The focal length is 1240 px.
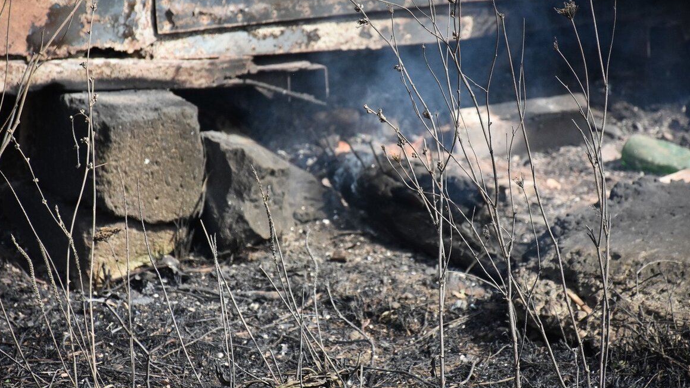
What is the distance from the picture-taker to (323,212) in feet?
31.1

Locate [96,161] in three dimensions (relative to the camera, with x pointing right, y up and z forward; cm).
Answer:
(-140, 18, 701)

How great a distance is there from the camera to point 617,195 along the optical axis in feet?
25.1

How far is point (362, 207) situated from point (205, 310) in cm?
281

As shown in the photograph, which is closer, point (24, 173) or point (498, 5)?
point (24, 173)

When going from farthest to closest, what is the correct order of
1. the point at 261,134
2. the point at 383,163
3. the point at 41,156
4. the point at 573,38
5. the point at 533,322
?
the point at 573,38
the point at 261,134
the point at 383,163
the point at 41,156
the point at 533,322

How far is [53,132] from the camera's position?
24.2 ft

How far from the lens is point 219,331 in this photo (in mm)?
6512

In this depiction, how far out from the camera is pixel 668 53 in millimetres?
14833

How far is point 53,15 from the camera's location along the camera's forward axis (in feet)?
23.3

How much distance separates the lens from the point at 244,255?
27.2 feet

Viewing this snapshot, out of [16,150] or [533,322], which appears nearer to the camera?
[533,322]

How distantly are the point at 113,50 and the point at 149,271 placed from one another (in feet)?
4.57

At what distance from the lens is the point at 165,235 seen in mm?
7975

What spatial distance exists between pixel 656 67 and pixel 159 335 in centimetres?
1014

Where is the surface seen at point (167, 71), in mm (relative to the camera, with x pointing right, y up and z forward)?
(-1165, 800, 8153)

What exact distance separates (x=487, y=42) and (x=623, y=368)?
7341 mm

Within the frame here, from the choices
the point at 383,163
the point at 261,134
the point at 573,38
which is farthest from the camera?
the point at 573,38

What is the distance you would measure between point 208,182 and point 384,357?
260cm

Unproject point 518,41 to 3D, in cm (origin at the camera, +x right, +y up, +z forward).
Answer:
(173, 152, 1237)

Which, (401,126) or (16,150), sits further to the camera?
(401,126)

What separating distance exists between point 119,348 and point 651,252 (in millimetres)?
2656

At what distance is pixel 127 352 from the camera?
5960 mm
